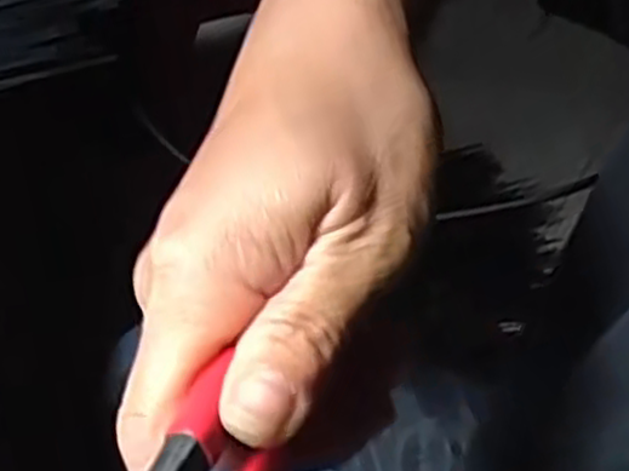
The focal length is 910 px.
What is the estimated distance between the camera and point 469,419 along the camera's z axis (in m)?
0.360

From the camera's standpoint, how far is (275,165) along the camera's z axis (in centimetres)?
19.6

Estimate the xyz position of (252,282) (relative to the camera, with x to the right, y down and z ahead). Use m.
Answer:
(-0.013, 0.010, 0.192)

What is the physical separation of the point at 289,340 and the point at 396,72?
0.235ft

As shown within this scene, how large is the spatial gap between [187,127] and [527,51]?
24.8cm

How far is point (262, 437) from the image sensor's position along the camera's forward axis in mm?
172

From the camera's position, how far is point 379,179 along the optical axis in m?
0.202

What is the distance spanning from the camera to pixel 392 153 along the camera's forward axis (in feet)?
0.674

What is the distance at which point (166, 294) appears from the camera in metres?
0.188

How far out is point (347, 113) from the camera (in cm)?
20.8

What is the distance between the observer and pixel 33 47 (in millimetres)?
511

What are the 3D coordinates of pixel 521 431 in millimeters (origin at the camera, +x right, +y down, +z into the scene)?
(75, 72, 337)

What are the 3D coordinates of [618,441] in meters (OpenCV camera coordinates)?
(0.092, 0.063, 0.284)

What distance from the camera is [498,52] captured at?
43.6 centimetres
